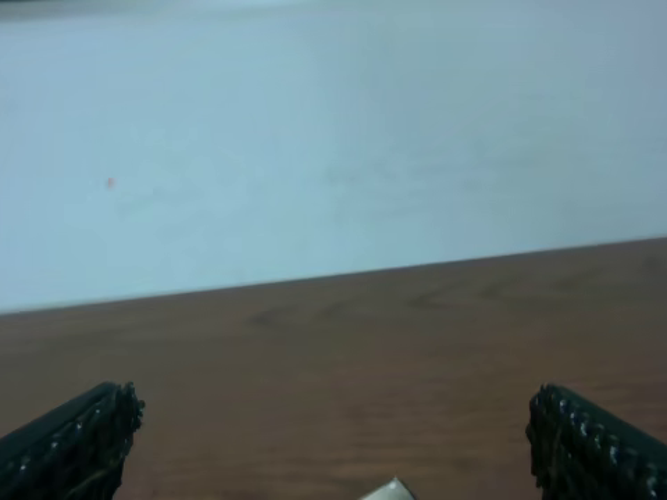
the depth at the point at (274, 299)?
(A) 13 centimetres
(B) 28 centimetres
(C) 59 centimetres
C

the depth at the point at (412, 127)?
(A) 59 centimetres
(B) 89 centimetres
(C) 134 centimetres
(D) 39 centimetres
A

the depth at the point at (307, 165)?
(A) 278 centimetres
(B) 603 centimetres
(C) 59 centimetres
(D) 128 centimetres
C

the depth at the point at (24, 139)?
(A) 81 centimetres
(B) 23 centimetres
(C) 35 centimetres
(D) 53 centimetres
D

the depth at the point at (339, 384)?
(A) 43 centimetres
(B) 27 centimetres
A

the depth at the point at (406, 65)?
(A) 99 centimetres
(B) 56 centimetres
B

